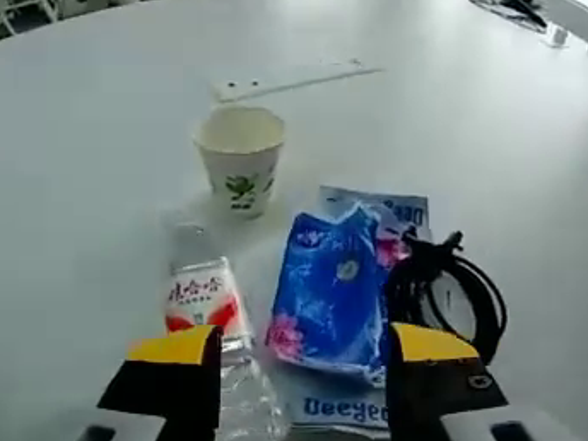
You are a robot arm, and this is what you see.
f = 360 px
Question: Before I go further, how long is the paper cup seen at [241, 139] (inches)? Number only.
Answer: 3.7

Question: For a two-finger grasp, how wide is the blue packet seen at [329, 310] (inches)? Number only.
Answer: 2.7

Question: The blue packet seen at [329, 310] — depth (inches)? Number only.
Answer: 9.1

Question: i wonder if the paper cup seen at [241, 139] is wider than 5.4 inches
Answer yes or no.
Answer: No.

